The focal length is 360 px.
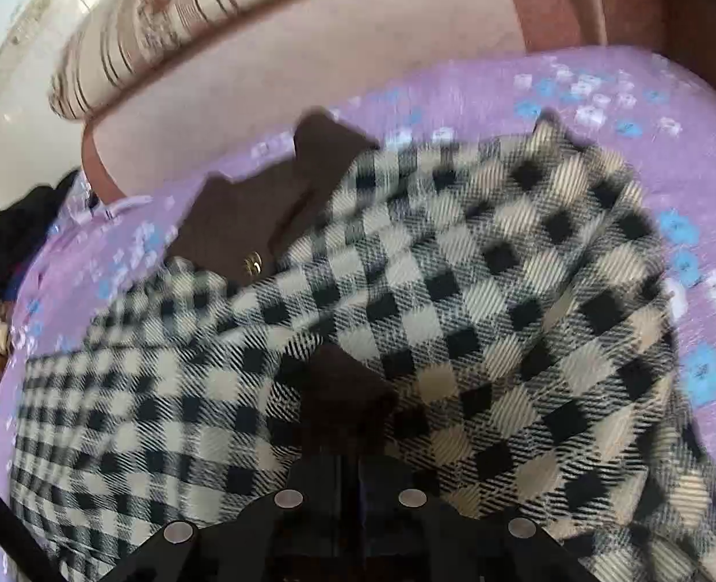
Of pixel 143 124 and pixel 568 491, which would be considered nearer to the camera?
pixel 568 491

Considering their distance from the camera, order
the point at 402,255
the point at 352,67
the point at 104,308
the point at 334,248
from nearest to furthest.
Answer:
the point at 402,255 → the point at 334,248 → the point at 104,308 → the point at 352,67

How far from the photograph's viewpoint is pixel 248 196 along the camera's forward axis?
258 millimetres

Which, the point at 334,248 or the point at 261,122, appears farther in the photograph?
the point at 261,122

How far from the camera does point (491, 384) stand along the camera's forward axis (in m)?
0.114

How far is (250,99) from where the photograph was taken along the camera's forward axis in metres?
0.391

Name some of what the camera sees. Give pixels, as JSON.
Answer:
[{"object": "checked garment", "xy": [463, 314]}]

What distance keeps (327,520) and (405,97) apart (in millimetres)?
348

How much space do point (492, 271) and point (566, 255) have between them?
30 millimetres

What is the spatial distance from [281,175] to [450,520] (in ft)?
0.814

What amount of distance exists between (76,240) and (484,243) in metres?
0.658

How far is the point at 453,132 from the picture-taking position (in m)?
0.237

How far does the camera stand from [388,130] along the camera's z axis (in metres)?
0.274

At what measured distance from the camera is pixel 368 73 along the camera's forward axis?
1.203 feet

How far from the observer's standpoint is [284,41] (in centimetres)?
34.1

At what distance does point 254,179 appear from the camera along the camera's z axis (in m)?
0.280

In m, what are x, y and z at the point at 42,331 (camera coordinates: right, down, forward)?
(-0.475, 0.043, 0.374)

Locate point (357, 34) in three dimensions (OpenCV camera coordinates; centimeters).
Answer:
(0.3, -30.2, 33.4)
